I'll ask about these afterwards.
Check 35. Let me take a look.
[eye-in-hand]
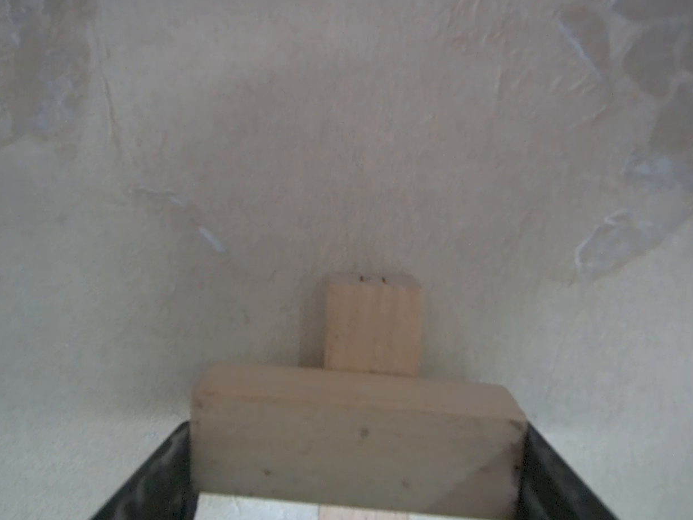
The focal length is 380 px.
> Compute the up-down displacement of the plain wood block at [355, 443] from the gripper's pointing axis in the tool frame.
12mm up
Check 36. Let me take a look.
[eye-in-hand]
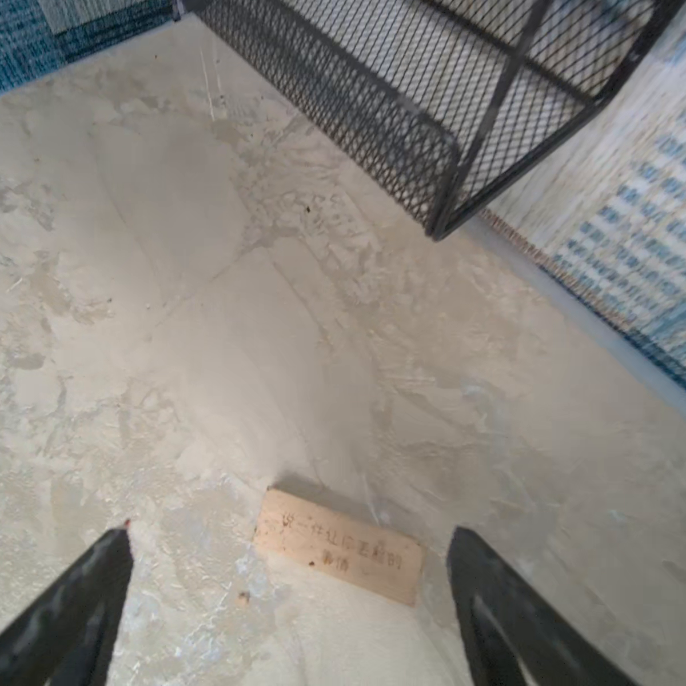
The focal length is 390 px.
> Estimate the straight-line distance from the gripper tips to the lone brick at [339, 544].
approximately 91mm
